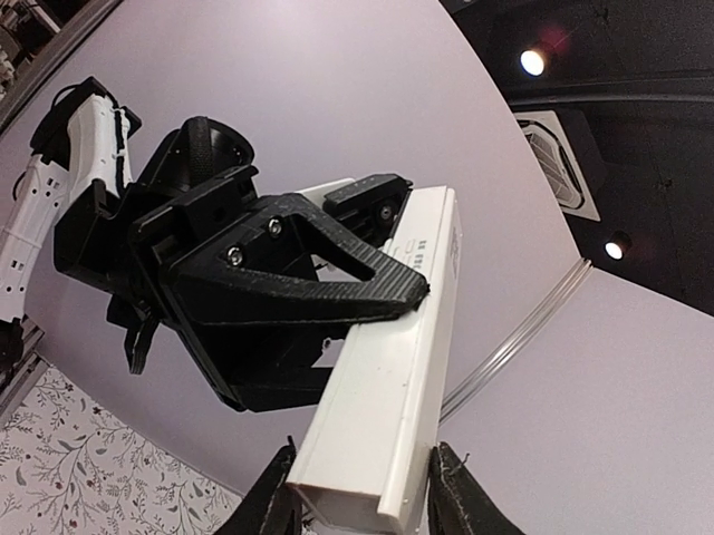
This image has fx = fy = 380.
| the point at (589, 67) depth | 80.2 in. |
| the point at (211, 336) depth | 5.1 in. |
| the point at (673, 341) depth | 21.8 in. |
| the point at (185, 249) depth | 5.3 in. |
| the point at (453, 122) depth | 24.8 in. |
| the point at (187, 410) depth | 25.3 in. |
